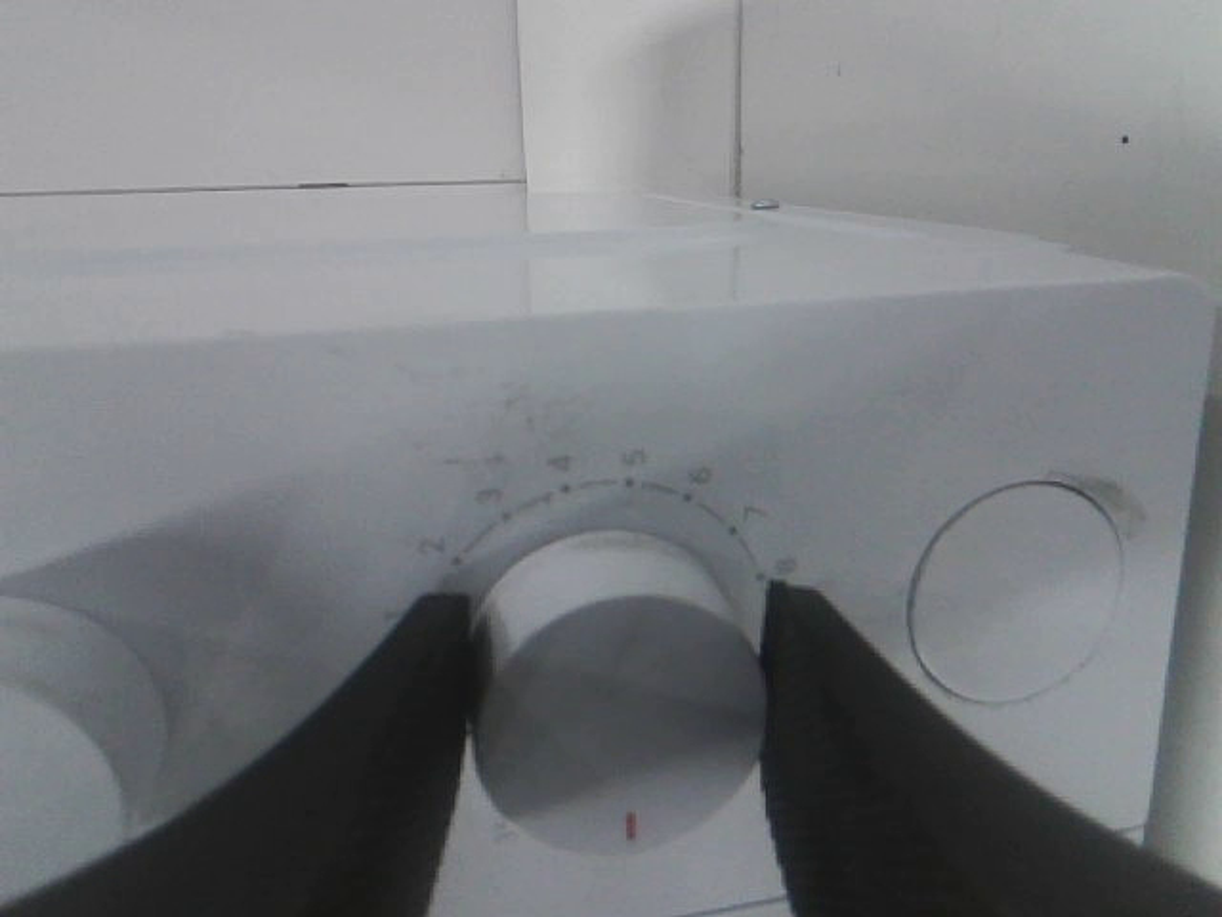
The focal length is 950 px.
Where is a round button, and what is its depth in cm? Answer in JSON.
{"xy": [1012, 595], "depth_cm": 14.4}
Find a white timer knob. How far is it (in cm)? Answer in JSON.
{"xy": [608, 734], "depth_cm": 11.5}
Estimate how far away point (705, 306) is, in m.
0.125
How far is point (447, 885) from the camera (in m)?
0.137
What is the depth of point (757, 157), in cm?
36.2
